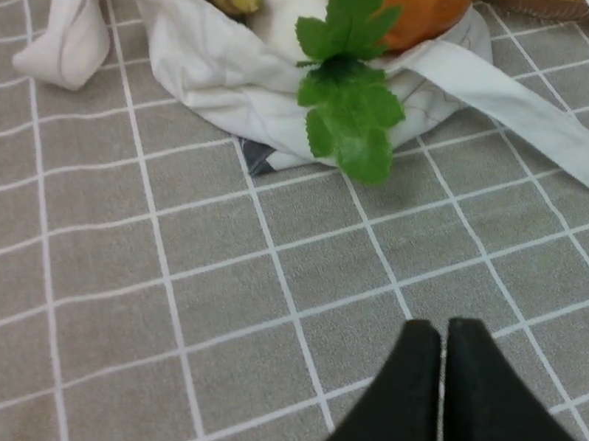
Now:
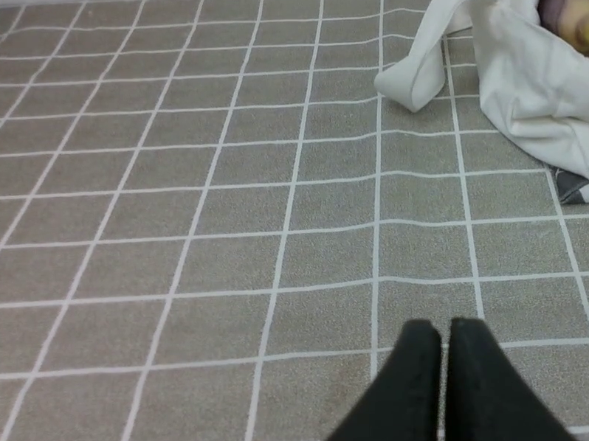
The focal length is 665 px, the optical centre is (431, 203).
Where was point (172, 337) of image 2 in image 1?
out of view
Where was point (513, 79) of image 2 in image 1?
[179, 43]
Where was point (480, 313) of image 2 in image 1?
[173, 316]
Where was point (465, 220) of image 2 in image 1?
[149, 213]
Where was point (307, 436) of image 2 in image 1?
out of view
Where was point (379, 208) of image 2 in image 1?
[46, 217]
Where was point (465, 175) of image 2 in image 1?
[144, 158]
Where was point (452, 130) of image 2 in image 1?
[124, 106]
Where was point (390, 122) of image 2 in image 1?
[48, 107]
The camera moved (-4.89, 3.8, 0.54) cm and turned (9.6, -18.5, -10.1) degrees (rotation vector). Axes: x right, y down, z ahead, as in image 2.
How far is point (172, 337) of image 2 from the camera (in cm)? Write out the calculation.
Match in image 1: out of view, so can't triangulate
Depth by eye ≈ 29.3 cm
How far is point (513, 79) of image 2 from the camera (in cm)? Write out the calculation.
Match in image 1: (179, 43)
Lens distortion: small
Without the rotation = (179, 43) rotated by (-9.6, 18.5, 10.1) degrees = (427, 144)
Disparity in x = 427 − 513 = -86 px
Pixels from centre = 427 − 431 = -4 px
Depth = (focal length × move right − pixels from centre × move ahead) ÷ disparity = (665 × (-4.89) − (-4) × 0.54) ÷ (-86) = (-3251.85 − (-2.16)) ÷ (-86) = -3249.69 ÷ (-86) = 37.8 cm
